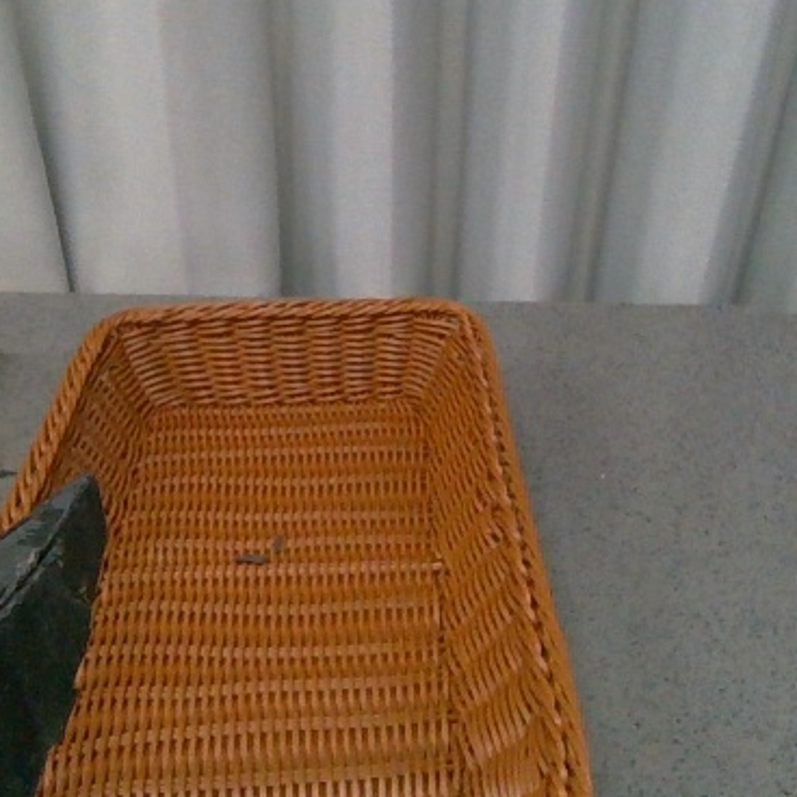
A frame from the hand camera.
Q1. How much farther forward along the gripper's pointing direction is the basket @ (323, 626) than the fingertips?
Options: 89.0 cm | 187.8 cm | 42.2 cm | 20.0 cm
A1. 20.0 cm

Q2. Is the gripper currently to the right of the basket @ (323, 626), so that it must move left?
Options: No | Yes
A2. Yes

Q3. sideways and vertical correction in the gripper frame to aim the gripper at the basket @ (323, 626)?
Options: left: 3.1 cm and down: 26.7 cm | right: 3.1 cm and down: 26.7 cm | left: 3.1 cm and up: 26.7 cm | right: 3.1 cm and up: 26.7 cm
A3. left: 3.1 cm and down: 26.7 cm

